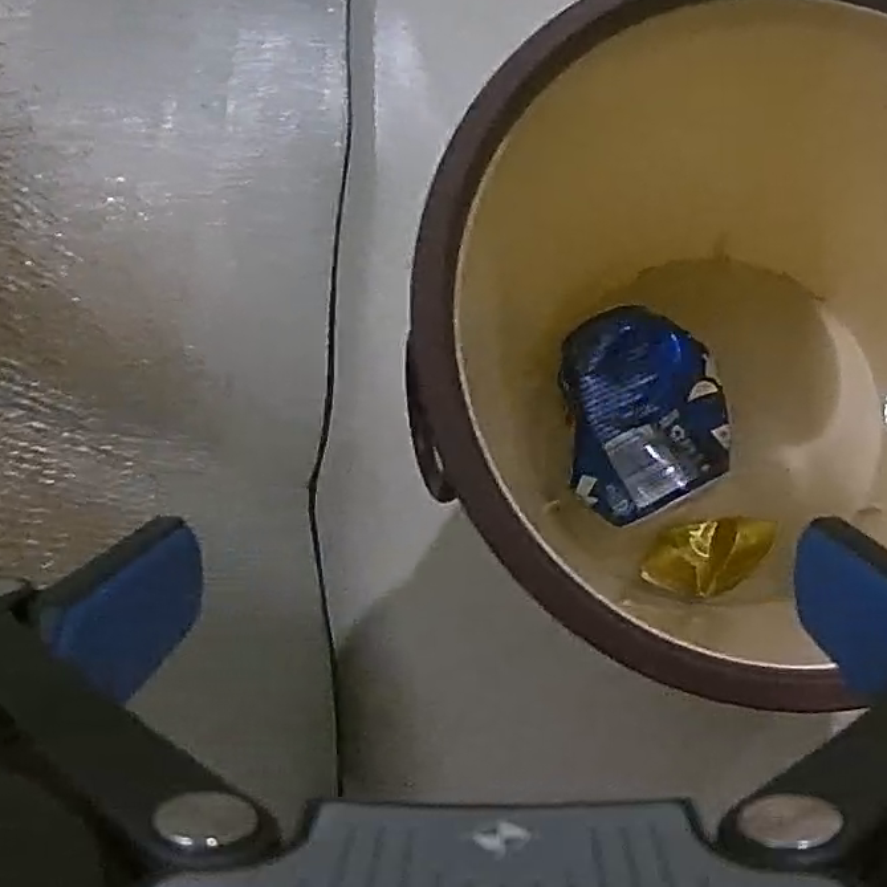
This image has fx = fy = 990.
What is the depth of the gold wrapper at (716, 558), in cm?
52.8
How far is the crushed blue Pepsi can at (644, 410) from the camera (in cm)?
50.7
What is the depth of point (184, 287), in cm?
34.8
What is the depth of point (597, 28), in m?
0.320
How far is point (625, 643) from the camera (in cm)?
27.2
